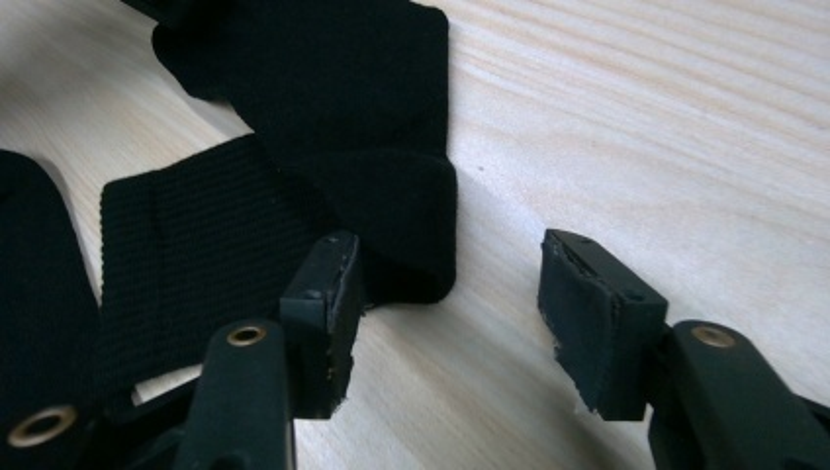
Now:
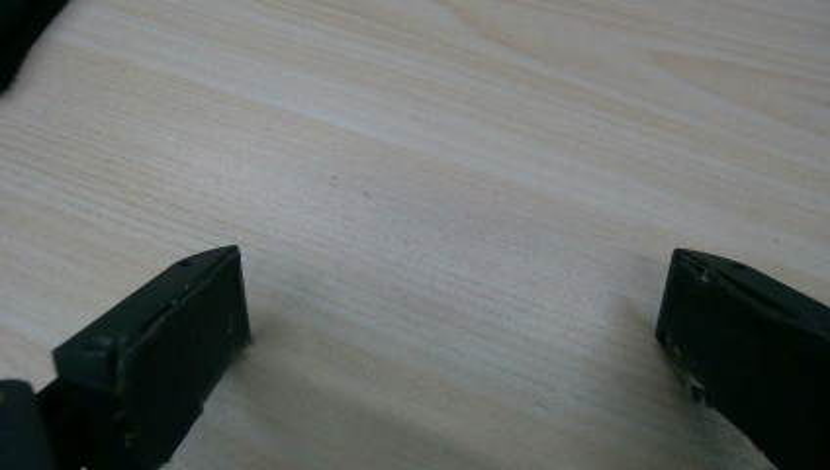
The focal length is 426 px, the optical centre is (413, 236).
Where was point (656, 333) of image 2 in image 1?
on the gripper
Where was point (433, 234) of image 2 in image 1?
out of view
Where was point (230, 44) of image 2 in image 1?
out of view
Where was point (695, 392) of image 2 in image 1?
on the gripper
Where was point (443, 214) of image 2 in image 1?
out of view
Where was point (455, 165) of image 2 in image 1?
out of view
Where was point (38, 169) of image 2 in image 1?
out of view
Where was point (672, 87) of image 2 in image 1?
out of view
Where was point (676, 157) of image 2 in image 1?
out of view
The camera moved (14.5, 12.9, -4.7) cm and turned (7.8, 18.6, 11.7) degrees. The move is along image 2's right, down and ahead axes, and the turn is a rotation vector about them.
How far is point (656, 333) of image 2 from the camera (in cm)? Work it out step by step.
In image 1: it moves with the camera, so can't triangulate
Depth ≈ 10.1 cm
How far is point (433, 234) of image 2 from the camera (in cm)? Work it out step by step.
In image 1: out of view, so can't triangulate
Depth ≈ 11.3 cm
